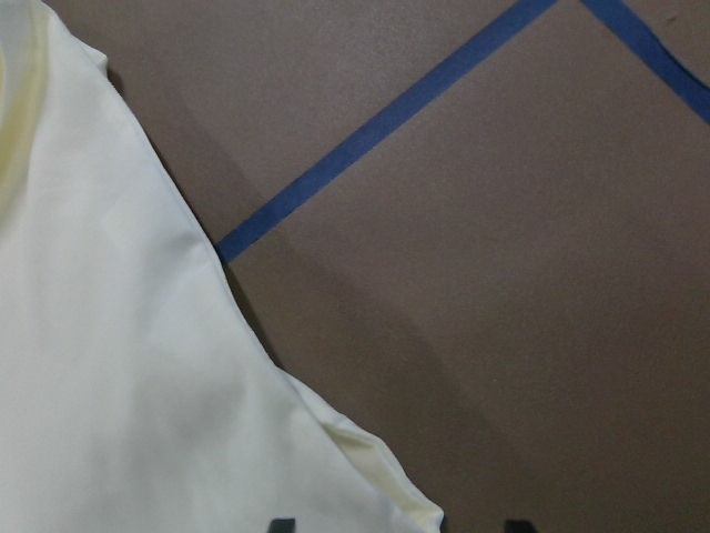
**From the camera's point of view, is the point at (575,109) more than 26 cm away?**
no

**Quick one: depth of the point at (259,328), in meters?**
0.200 m

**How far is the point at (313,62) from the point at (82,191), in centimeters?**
11.2 cm

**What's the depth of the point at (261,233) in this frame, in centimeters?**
20.6 cm

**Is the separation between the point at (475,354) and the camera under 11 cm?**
no

